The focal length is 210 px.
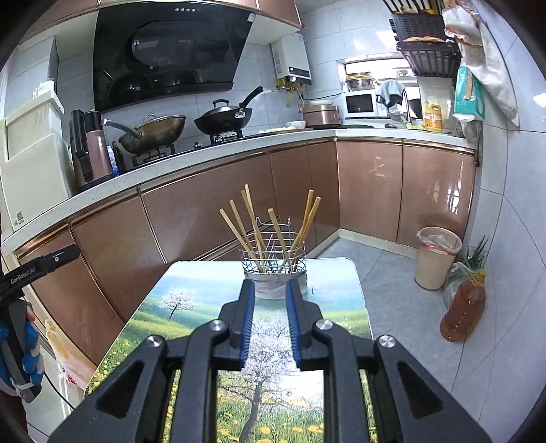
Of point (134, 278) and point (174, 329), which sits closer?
point (174, 329)

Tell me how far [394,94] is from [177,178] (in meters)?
1.404

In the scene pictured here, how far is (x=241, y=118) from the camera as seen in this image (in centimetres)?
92.7

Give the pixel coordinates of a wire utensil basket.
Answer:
(273, 258)

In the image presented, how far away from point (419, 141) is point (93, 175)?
1.415m

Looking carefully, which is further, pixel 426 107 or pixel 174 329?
pixel 426 107

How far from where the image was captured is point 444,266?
772 millimetres

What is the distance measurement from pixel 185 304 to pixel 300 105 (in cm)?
185.1

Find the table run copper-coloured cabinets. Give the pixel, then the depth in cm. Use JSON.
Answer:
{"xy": [204, 218], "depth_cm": 73.4}

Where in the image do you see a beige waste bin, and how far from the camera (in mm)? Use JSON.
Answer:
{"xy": [435, 258], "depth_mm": 786}

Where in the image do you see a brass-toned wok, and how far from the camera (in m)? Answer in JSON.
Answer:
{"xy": [153, 133], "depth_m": 0.667}

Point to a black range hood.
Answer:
(163,57)

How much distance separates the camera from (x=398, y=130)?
34.90 inches

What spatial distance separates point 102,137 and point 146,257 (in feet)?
1.447

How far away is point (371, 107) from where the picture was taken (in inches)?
52.20

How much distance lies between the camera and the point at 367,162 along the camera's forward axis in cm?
112.7

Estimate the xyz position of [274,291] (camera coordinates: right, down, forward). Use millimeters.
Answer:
(10, 134, 443)

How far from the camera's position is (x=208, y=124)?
91.8cm

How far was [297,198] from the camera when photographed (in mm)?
1077

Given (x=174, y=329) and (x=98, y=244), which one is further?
(x=98, y=244)

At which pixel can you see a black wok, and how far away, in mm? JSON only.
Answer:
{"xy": [225, 123], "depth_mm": 916}

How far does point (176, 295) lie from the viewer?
1.719 ft

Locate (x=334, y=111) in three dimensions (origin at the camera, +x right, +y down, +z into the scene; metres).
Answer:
(0.526, -0.964, 1.453)
